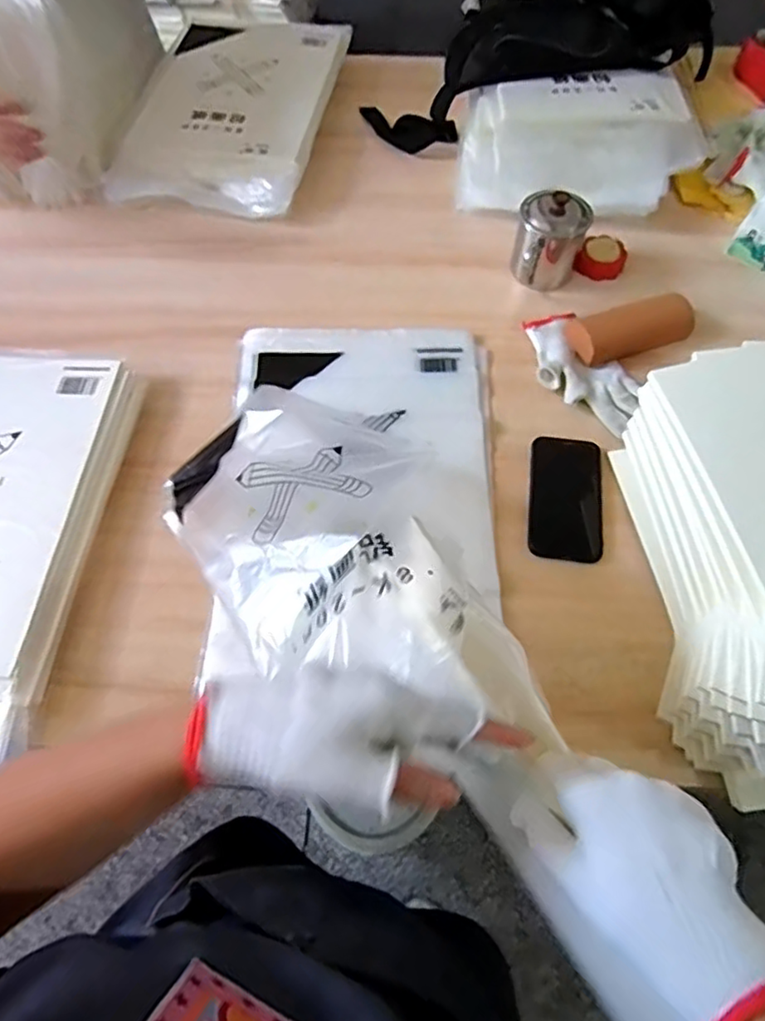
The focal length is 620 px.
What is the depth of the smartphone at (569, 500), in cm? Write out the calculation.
Edge pixels: (565, 438), (565, 562)
Actual size parallel to the image plane ≈ 13.4 cm
Apparent size = 562 − 438 = 124 px
Distance from the camera = focal length × actual size ÷ apparent size = 620 × 13.4 ÷ 124 = 67.0 cm
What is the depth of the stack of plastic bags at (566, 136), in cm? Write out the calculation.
Edge pixels: (459, 144), (706, 144)
Actual size parallel to the image plane ≈ 35.4 cm
Apparent size = 706 − 459 = 247 px
Distance from the camera = focal length × actual size ÷ apparent size = 620 × 35.4 ÷ 247 = 88.9 cm
